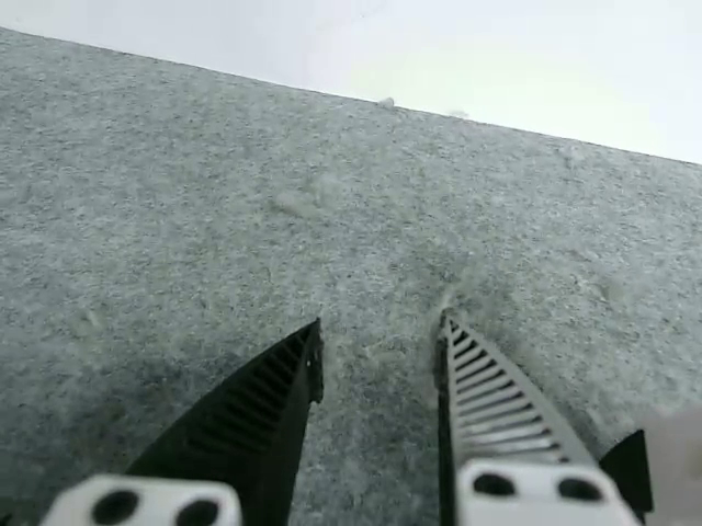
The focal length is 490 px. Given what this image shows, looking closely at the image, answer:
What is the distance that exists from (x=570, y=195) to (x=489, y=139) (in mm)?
81

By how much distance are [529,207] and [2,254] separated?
31.2 centimetres

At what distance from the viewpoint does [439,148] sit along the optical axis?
379 mm

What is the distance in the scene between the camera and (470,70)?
1.292ft

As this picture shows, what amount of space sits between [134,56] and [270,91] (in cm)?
12.3

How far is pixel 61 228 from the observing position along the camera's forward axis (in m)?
0.27

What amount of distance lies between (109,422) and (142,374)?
2.3 centimetres

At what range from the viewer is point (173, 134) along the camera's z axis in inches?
13.60

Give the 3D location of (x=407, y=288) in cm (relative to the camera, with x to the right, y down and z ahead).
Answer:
(3.0, 1.5, 26.7)

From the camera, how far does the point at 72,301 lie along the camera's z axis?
232 millimetres

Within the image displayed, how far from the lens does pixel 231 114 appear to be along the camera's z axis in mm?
373

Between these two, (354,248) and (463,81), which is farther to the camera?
(463,81)

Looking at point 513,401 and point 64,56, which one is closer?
point 513,401

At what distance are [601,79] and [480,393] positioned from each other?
36.8 cm

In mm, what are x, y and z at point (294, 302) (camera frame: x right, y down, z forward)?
(-29, 21, 249)

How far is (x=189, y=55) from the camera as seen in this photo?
1.373 feet

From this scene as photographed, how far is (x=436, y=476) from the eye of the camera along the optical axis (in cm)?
19.5

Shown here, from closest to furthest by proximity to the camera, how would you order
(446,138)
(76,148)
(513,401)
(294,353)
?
(513,401) < (294,353) < (76,148) < (446,138)

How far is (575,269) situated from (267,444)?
0.26 metres

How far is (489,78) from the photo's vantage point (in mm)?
395

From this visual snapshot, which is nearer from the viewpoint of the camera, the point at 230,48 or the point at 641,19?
the point at 641,19

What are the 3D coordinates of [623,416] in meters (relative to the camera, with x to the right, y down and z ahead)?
(0.124, 0.071, 0.226)

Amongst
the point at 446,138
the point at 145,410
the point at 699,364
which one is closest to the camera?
the point at 145,410
